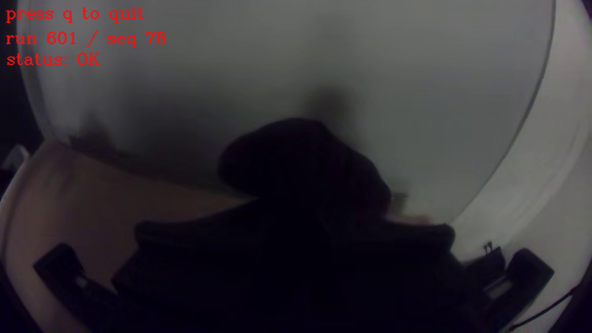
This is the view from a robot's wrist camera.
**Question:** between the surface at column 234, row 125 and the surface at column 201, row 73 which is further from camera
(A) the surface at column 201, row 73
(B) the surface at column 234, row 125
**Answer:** B

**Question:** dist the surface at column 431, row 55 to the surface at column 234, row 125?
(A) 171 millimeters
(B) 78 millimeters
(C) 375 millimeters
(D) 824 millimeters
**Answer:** C

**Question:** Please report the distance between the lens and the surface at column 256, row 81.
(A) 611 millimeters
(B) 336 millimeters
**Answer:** B

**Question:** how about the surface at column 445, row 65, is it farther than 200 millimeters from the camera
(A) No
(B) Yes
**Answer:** B

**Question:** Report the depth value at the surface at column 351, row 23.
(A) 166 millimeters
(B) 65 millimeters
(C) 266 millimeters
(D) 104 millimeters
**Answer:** C

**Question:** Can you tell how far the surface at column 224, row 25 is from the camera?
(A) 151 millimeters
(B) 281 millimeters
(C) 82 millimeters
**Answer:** B

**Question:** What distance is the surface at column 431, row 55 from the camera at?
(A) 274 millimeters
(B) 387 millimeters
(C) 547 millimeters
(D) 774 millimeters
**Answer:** A

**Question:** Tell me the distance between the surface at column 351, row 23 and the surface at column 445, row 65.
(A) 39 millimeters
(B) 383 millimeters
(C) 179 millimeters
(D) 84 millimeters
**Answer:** C

